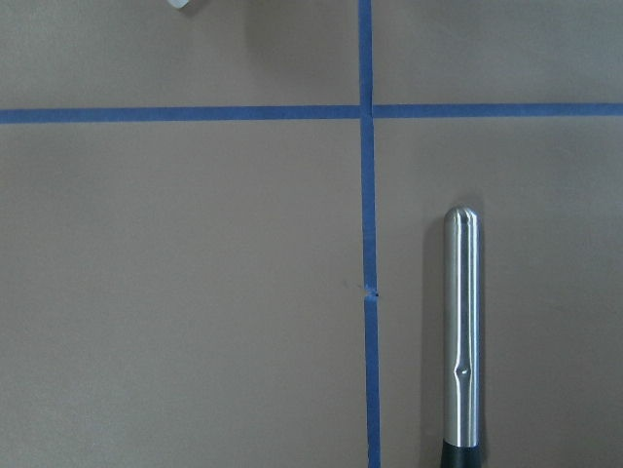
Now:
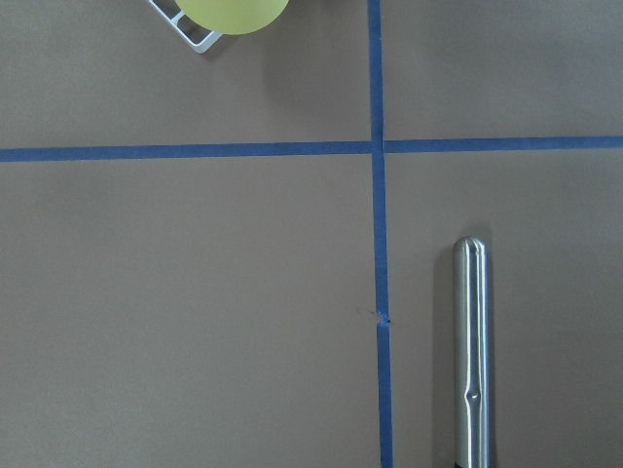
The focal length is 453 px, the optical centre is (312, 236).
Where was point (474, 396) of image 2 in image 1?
[464, 371]
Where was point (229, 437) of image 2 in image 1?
[210, 415]
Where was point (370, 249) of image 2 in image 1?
[358, 219]
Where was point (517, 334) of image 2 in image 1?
[508, 308]
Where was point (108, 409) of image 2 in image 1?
[82, 386]
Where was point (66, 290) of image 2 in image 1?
[36, 261]
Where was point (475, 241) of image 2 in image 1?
[467, 211]
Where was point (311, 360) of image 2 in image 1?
[296, 335]
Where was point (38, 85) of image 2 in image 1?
[2, 41]
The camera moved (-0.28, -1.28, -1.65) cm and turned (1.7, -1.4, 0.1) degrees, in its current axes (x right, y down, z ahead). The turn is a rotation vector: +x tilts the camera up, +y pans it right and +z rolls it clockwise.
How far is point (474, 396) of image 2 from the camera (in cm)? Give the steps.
In image 1: (464, 371)
Lens distortion: small
Corrected for the turn = (464, 371) rotated by (-1.7, 1.4, -0.1) degrees = (478, 387)
Disparity in y = 387 - 396 = -9 px, too small to triangulate
Depth ≈ 34.8 cm
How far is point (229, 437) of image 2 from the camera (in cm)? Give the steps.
In image 1: (210, 415)
Lens distortion: small
Corrected for the turn = (210, 415) rotated by (-1.7, 1.4, -0.1) degrees = (221, 430)
Disparity in x = 221 - 229 = -8 px, too small to triangulate
Depth ≈ 35.2 cm
